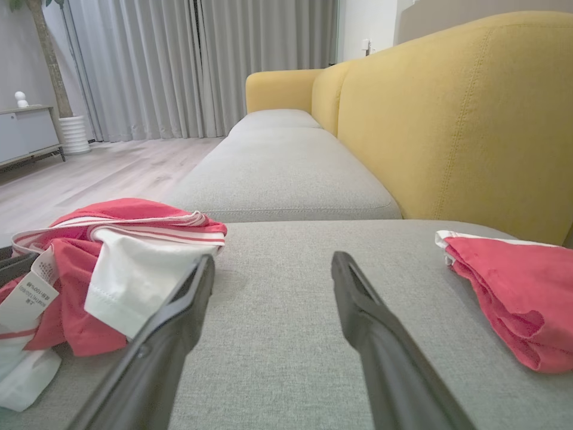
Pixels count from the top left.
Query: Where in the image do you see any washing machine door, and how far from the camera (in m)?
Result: The camera can't see the washing machine door from here.
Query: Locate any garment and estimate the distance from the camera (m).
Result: (126, 262), 0.22 m
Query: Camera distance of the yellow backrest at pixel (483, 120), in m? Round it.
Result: roughly 0.53 m
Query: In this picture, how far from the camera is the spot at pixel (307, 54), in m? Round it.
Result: roughly 3.40 m
